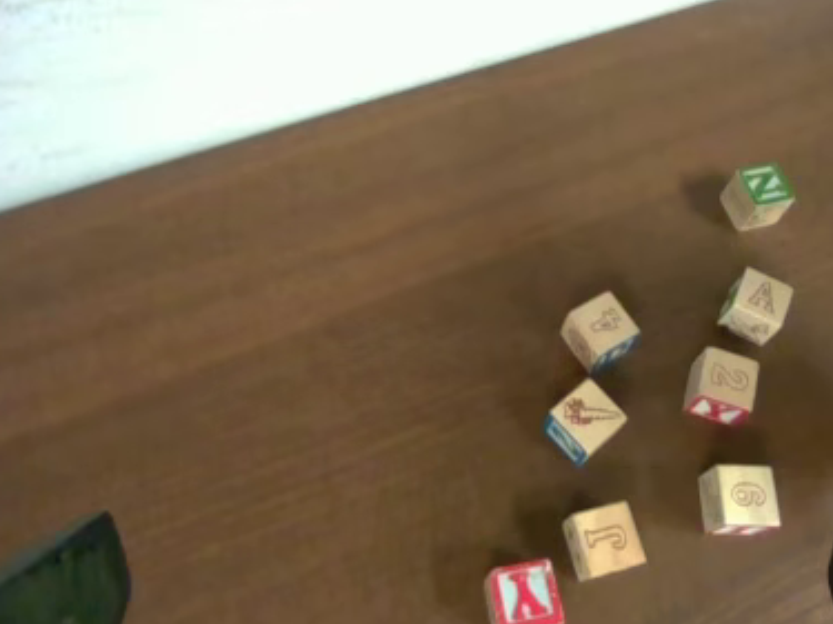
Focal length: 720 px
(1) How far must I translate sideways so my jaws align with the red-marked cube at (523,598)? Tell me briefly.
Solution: 1.9 cm right.
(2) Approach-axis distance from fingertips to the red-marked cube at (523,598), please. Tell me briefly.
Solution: About 17.0 cm, forward only.
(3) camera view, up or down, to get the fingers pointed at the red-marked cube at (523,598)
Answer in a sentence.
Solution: Head down to aim at the red-marked cube at (523,598).
